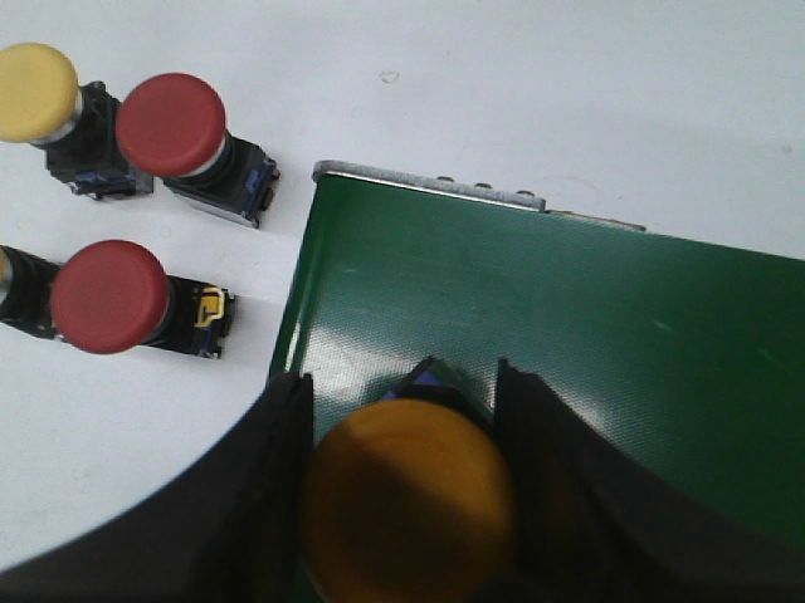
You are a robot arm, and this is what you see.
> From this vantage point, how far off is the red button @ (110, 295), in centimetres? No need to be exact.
20 centimetres.
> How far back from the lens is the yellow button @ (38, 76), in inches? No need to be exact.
Approximately 9 inches.
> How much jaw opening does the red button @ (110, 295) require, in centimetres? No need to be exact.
Something like 4 centimetres.
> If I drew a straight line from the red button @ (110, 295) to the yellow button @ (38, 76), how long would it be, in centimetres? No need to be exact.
I'd say 9 centimetres.
